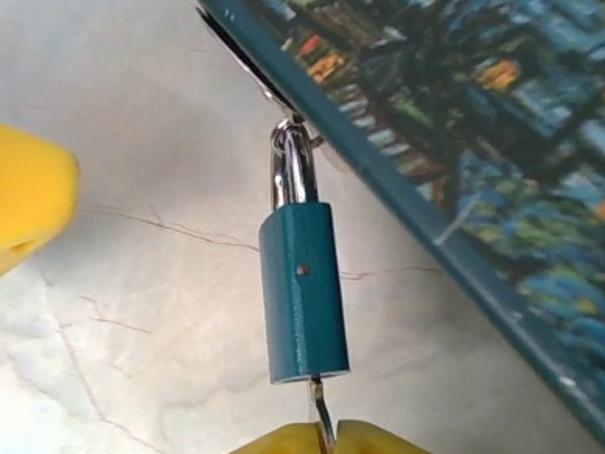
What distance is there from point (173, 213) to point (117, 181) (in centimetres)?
2.5

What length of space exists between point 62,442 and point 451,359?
101 millimetres

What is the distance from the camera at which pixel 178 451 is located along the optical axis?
5.50 inches

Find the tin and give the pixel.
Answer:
(557, 86)

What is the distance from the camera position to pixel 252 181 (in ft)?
0.51

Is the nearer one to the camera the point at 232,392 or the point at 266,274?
the point at 266,274

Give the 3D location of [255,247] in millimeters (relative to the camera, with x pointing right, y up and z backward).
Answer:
(-11, -5, -148)

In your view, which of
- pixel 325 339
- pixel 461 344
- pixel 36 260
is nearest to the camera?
pixel 325 339

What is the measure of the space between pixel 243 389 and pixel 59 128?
0.11 m

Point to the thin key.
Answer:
(321,408)

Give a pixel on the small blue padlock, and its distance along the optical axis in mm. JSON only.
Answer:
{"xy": [304, 293], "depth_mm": 84}

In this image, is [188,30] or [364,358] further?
[188,30]

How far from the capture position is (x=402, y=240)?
132 mm

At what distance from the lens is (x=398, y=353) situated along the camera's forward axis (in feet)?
0.41

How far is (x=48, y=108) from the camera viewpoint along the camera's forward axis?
0.661 feet

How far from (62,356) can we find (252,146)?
76mm

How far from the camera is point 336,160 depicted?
0.14 meters

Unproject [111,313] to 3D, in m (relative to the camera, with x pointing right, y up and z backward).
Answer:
(-0.050, -0.023, -0.161)

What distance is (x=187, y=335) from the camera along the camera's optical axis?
149mm

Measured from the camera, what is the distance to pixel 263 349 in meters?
0.14
